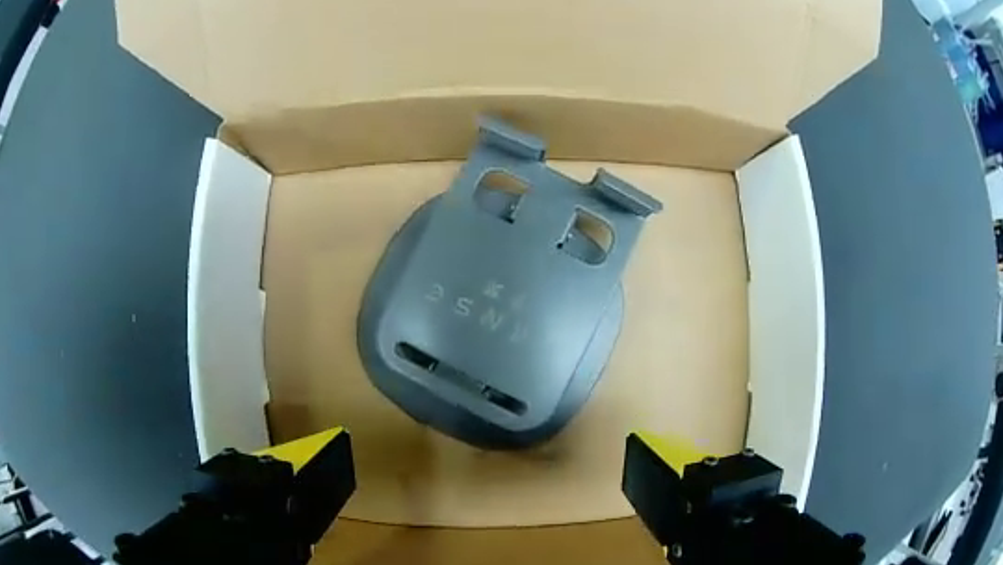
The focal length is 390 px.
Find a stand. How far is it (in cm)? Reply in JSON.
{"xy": [487, 315], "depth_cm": 10.7}
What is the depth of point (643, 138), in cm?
11.5
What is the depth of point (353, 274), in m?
0.128
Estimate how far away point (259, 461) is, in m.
0.072
